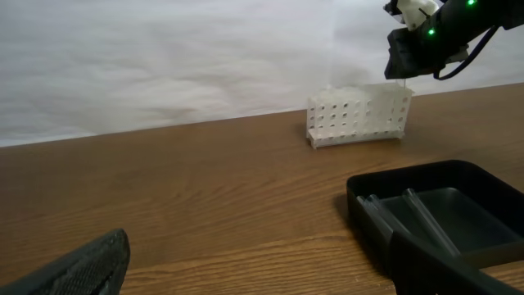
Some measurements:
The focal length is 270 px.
- Robot, how far forward along the gripper's pointing direction is the white perforated rack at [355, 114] from your fingertips in inches? Just the number.
= 15.2
- Check whether the white perforated rack lies right of the TCP.
= yes
